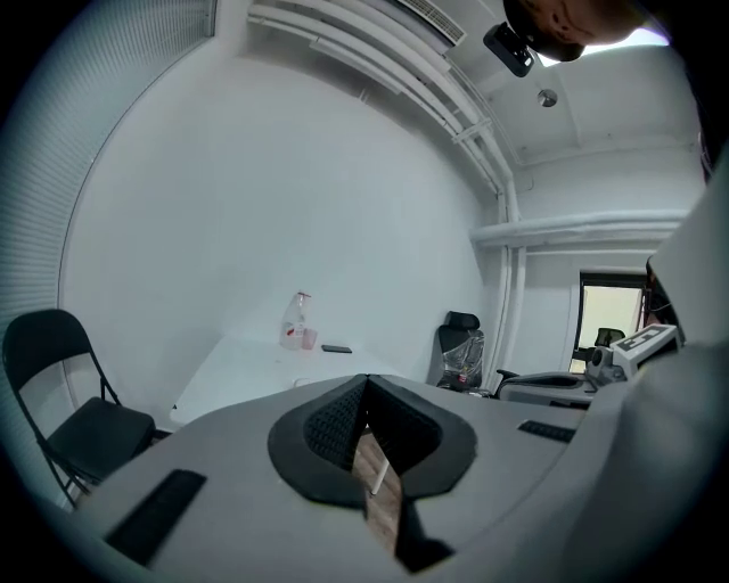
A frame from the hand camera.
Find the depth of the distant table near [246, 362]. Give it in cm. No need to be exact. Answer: approx. 54 cm
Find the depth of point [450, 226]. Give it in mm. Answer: approx. 1565 mm
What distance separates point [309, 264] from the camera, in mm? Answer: approx. 893 mm
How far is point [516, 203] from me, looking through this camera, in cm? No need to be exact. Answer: approx. 138 cm
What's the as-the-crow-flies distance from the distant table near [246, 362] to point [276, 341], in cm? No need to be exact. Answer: approx. 28 cm
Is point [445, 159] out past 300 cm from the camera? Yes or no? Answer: no
